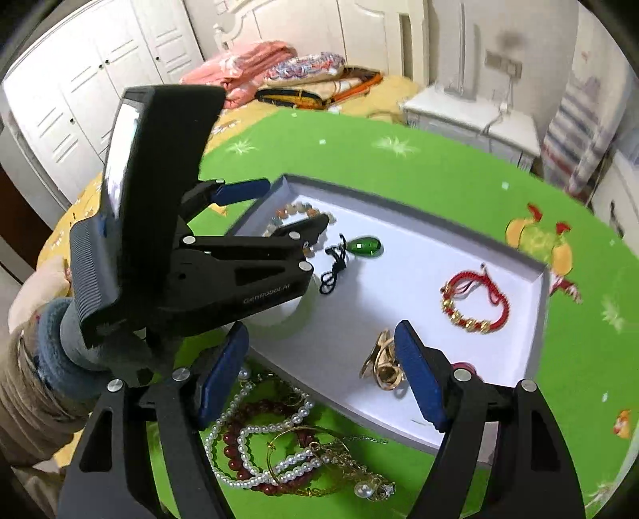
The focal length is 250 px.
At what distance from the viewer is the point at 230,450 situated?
0.476 feet

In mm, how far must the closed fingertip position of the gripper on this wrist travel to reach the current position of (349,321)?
69

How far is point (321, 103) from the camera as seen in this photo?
79.3 centimetres

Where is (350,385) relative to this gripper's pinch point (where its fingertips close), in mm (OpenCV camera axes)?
(21, 54, 37)

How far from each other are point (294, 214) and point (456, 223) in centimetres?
16.6

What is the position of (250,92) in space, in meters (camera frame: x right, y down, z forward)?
(-0.361, -0.877, 1.001)

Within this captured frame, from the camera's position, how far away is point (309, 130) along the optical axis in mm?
381

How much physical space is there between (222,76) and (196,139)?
1351mm

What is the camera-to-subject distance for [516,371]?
0.137 metres

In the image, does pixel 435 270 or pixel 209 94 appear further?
pixel 435 270

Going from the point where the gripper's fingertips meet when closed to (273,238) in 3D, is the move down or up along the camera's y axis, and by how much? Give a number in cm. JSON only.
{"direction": "up", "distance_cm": 5.1}

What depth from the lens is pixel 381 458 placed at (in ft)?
0.436

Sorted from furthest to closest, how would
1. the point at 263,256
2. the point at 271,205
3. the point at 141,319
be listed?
the point at 271,205 > the point at 263,256 > the point at 141,319

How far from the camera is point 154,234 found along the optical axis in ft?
0.249

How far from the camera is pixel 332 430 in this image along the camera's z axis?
0.149 metres

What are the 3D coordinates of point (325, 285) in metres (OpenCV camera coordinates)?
(0.003, 0.019, 0.214)

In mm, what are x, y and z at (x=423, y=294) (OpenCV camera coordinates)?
(85, 26, 193)

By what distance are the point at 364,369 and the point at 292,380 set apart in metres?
0.054

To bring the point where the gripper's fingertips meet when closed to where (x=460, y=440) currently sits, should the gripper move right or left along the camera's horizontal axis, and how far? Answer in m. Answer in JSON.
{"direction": "right", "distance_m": 0.036}

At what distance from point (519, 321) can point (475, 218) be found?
122 mm

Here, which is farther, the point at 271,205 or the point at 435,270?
the point at 271,205

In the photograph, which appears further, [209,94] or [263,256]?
[263,256]

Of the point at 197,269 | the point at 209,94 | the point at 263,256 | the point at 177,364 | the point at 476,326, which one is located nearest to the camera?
the point at 209,94

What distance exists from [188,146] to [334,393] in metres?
0.176

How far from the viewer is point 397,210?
0.221 metres

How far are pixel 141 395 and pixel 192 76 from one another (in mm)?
1735

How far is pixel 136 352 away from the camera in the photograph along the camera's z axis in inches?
3.59
